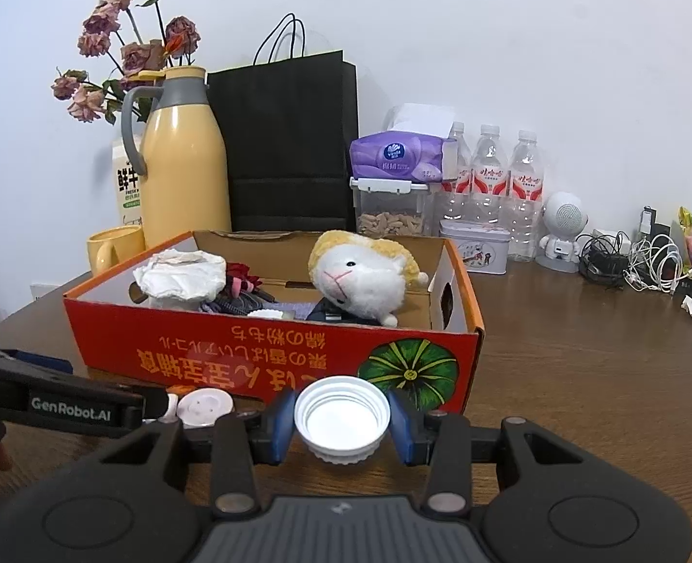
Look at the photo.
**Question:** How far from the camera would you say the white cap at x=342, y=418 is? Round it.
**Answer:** 13 cm.

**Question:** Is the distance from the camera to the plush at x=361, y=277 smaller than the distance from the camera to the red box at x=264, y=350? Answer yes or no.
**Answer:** No.

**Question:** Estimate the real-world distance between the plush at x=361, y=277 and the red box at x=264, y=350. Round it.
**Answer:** 8 cm.

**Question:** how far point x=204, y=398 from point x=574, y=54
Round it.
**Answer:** 74 cm.

